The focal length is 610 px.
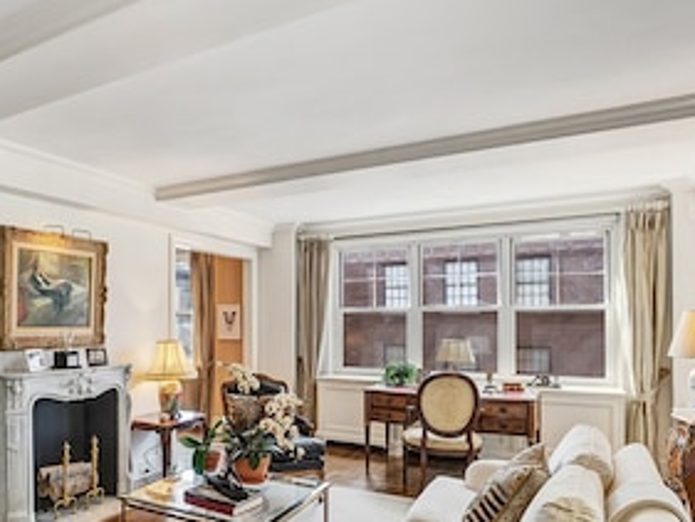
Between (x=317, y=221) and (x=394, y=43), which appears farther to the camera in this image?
(x=317, y=221)

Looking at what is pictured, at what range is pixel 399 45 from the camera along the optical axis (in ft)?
9.07

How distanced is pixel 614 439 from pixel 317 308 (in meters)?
3.02

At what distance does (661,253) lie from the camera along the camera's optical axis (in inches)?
233

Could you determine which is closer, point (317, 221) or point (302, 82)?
point (302, 82)

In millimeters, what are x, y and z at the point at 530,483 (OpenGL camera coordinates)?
(686, -913, -2615)

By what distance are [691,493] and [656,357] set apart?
6.82 feet

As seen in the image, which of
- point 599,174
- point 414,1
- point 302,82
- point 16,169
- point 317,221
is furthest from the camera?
point 317,221

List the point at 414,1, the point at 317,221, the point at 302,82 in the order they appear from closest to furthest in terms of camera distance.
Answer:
1. the point at 414,1
2. the point at 302,82
3. the point at 317,221

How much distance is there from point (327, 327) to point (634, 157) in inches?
134

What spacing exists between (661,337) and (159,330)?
424cm

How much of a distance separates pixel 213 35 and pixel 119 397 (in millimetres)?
3007

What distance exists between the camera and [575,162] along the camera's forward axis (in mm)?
4863

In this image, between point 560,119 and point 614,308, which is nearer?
point 560,119

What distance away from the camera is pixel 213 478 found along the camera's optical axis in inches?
124

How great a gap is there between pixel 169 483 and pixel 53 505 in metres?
1.22

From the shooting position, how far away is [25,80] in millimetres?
2396

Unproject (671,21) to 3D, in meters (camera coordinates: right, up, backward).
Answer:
(1.15, 0.88, -2.82)

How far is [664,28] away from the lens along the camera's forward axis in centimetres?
288

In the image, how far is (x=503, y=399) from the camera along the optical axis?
18.4ft

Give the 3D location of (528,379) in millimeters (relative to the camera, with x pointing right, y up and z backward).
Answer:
(1585, -1176, -6279)

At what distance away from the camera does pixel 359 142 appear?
13.5 ft

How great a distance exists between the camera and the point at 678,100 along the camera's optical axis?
12.2 feet
